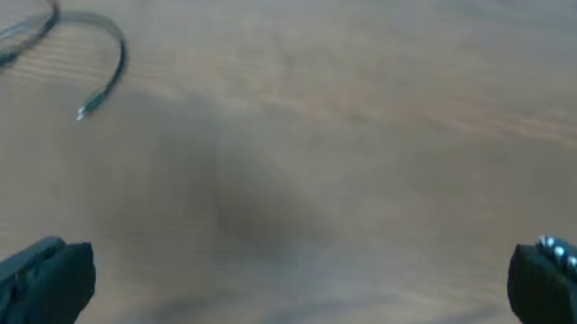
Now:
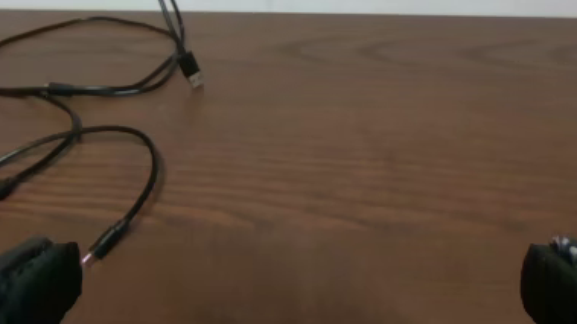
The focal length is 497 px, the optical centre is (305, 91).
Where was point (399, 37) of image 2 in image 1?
out of view
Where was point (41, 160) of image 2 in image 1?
[34, 34]
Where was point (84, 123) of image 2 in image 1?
[63, 6]
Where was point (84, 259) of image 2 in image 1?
[79, 110]
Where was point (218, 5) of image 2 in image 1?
out of view
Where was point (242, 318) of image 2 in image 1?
[183, 153]
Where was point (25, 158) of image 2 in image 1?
[19, 31]
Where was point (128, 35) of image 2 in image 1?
out of view
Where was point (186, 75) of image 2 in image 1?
out of view
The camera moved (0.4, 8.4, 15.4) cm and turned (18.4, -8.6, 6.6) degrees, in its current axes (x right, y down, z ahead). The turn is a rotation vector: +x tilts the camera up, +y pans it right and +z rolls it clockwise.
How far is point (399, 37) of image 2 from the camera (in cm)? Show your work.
Match in image 1: out of view, so can't triangulate
Estimated depth ~ 55.9 cm
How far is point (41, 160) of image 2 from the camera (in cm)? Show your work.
Match in image 1: (34, 34)
Lens distortion: small
With the camera's turn undone = (34, 34) rotated by (-18.4, 8.6, -6.6) degrees = (124, 220)
Parallax in x = 124 - 41 = 83 px
Pixels from centre = 124 - 305 = -181 px
Depth = (focal length * move right - pixels from centre * move ahead) / parallax = (497 * 0.4 - (-181) * 15.4) / 83 = (198.8 - (-2787.4)) / 83 = 2986.2 / 83 = 36.0 cm
